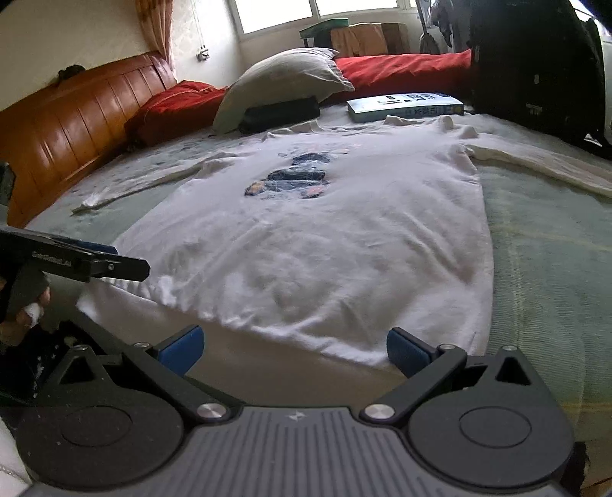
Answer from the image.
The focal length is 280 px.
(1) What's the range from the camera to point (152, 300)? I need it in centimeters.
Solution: approximately 22.6 centimeters
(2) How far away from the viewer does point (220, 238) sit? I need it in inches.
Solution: approximately 10.4 inches
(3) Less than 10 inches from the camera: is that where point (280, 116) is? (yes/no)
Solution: no
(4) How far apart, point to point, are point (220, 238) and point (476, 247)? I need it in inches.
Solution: approximately 8.8 inches
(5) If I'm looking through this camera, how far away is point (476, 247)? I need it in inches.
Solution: approximately 7.1 inches
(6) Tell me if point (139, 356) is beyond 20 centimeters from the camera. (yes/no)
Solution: no
